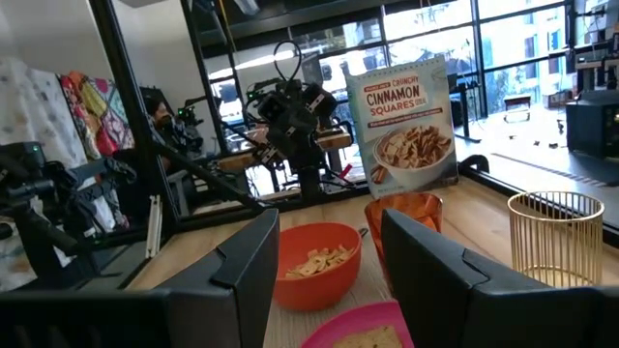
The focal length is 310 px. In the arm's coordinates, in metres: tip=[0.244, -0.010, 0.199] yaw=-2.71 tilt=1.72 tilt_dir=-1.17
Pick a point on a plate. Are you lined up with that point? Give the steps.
Plate: pixel (358, 320)
Where the gripper would land if lowered vertically: below the picture
Gap right in the picture ≈ 0.008 m
Gap up in the picture ≈ 0.196 m
Picture right, in the arm's axes = (cos(yaw), sin(yaw)) = (cos(-2.71), sin(-2.71)) = (-0.908, -0.418)
Picture up, in the arm's axes = (-sin(yaw), cos(yaw)) = (0.418, -0.908)
Move = gap right * picture right + gap up * picture up = 0.008 * (-0.908, -0.418) + 0.196 * (0.418, -0.908) = (0.075, -0.181) m
New position = tip + move = (0.244, -0.010) + (0.075, -0.181) = (0.319, -0.191) m
Distance to move = sqrt(0.075^2 + (-0.181)^2) = 0.196 m
Lined up (within 0.02 m)? 0.196 >= 0.02, so no
